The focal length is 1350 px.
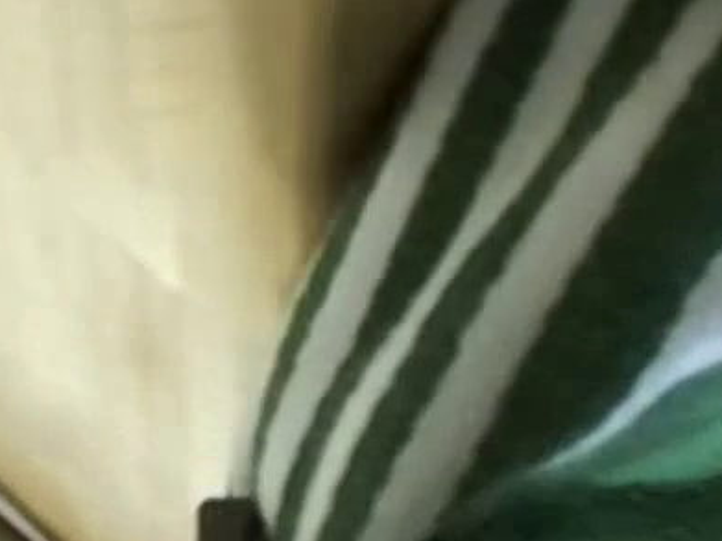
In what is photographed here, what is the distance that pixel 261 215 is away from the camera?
16.5cm

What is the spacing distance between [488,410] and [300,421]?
22 millimetres

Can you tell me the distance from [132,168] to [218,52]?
3.7 cm

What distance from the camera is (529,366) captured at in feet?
0.439

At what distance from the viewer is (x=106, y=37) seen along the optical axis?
0.164 meters

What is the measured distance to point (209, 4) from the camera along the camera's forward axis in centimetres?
14.4

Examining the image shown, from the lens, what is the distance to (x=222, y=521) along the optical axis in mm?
156

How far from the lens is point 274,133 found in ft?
0.496

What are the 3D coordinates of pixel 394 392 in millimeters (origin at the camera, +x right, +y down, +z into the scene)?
(3, 12, 138)

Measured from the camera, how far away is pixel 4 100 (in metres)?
0.195

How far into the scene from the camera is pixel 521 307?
0.437ft

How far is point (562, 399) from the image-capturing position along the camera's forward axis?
135 millimetres

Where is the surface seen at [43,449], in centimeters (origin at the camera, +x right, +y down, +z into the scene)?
(-7.2, 4.1, 30.4)

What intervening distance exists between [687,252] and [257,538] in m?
0.053

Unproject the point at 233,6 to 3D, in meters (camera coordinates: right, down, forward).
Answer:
(-0.013, -0.027, 0.142)

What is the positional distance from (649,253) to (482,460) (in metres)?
0.025

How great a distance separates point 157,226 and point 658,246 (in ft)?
0.253
